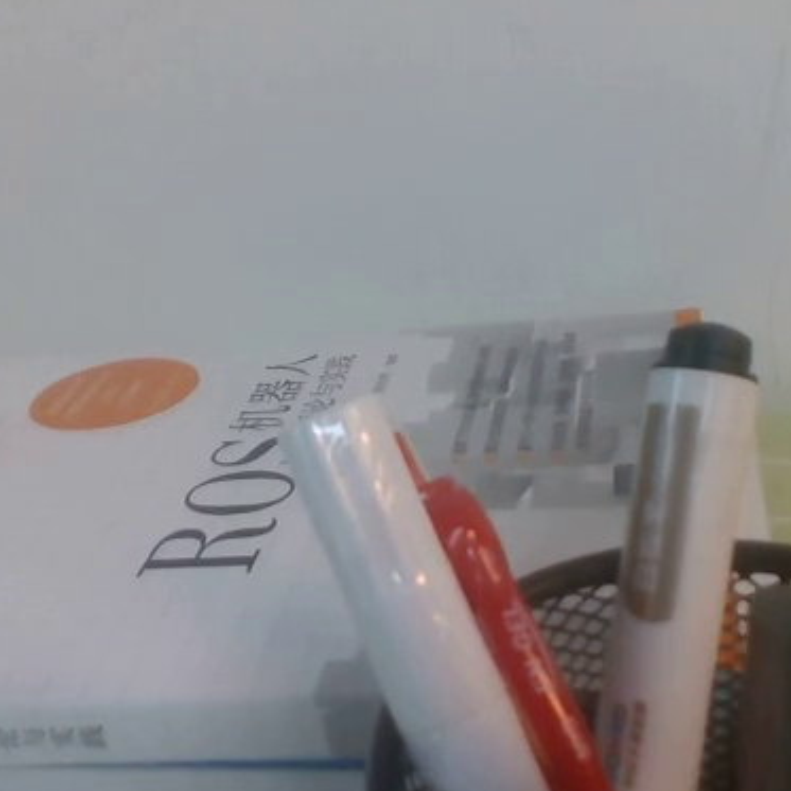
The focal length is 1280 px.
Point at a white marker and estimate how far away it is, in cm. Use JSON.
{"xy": [700, 437], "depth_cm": 19.5}
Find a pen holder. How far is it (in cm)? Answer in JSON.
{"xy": [573, 592], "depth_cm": 21.3}
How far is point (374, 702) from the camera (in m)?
0.249
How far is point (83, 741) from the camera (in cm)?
26.1
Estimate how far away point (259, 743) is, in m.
0.257
